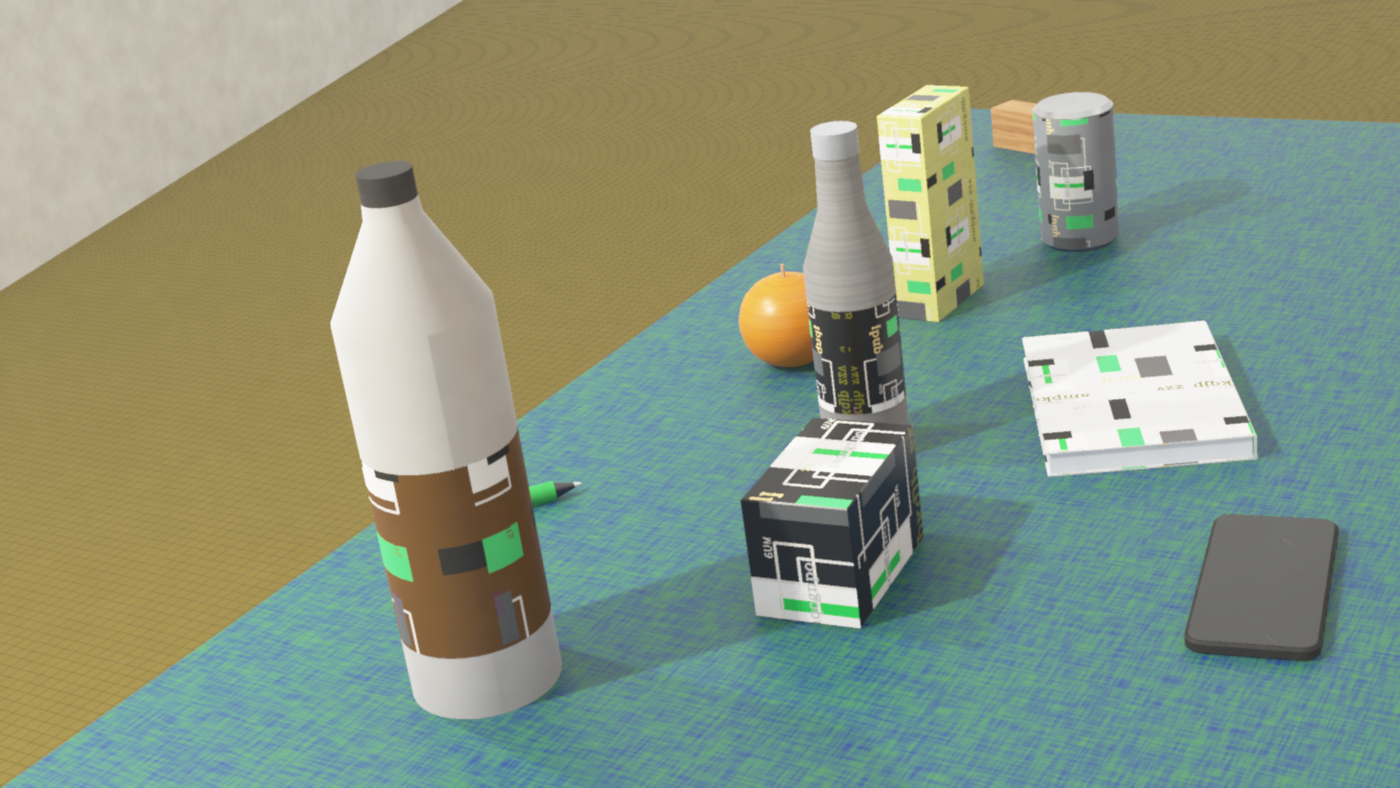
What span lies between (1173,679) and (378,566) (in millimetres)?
526

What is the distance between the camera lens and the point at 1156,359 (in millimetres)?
1376

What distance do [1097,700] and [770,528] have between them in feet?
0.697

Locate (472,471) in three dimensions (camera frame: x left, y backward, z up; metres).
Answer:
(0.122, -1.038, -0.042)

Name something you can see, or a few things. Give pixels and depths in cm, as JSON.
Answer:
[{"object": "bottle", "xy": [851, 291], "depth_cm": 126.7}]

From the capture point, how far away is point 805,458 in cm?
116.3

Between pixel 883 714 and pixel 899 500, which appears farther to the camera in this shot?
pixel 899 500

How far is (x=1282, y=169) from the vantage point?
5.772ft

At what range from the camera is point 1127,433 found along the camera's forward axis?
1.275m

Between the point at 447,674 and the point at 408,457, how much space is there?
0.136m

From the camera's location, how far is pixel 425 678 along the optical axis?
1.095 m

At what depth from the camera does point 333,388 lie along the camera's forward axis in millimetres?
3340

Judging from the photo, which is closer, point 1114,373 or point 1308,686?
point 1308,686

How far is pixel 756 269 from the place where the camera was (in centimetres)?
170.1

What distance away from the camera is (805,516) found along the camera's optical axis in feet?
3.644

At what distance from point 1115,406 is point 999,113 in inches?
26.09

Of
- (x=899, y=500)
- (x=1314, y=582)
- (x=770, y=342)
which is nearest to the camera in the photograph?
(x=1314, y=582)

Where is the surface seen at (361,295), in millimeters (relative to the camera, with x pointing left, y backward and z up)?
(176, -1010, 51)
